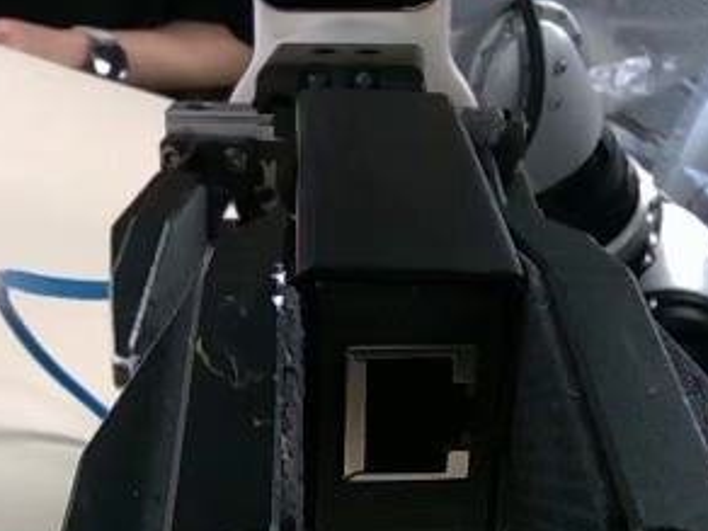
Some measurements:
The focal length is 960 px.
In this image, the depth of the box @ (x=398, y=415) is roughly 3.2 in.
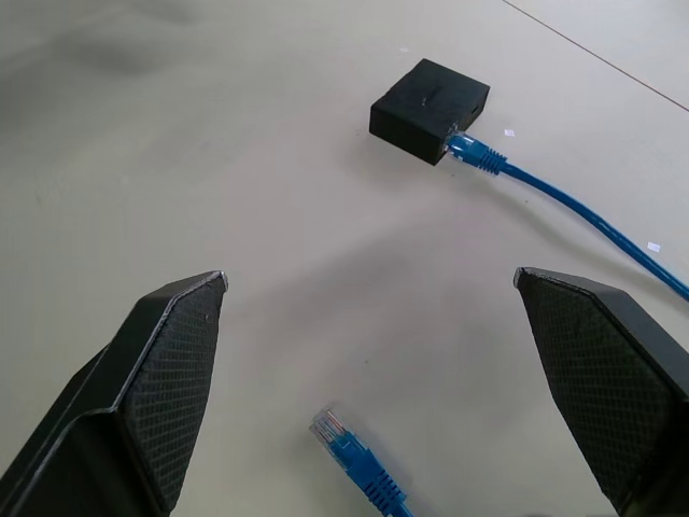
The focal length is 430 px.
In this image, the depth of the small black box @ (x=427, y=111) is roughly 8.2 in.
